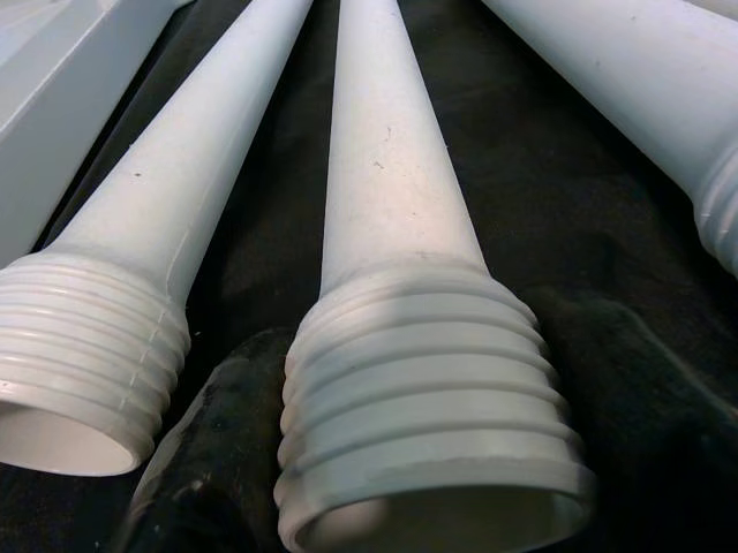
Query: Is the spot at x=645, y=145 nearer to the camera than the spot at x=142, y=331, or the other way round?
Result: It's the spot at x=142, y=331.
Query: What distance separates the spot at x=328, y=349 from the spot at x=191, y=92 in meters?
Result: 0.12 m or so.
Query: depth check: the spot at x=280, y=454 vs the spot at x=167, y=127, which is farther
Result: My answer is the spot at x=167, y=127.
Query: Is the spot at x=191, y=92 nearer the camera than the spot at x=328, y=349, or is it the reverse?
Result: It looks like the spot at x=328, y=349 is nearer.
Query: Depth reading at the spot at x=367, y=281 in meters?
Result: 0.07 m from the camera.
